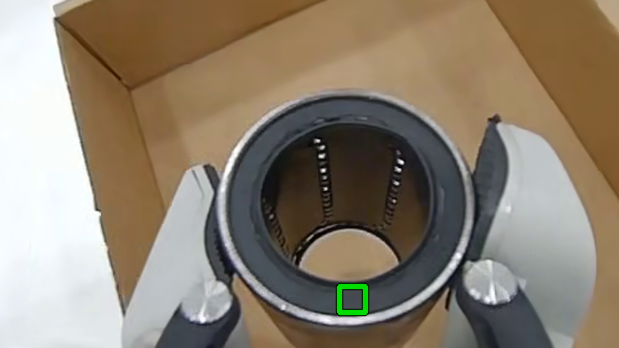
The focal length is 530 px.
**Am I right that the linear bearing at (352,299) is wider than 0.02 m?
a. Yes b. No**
a. Yes

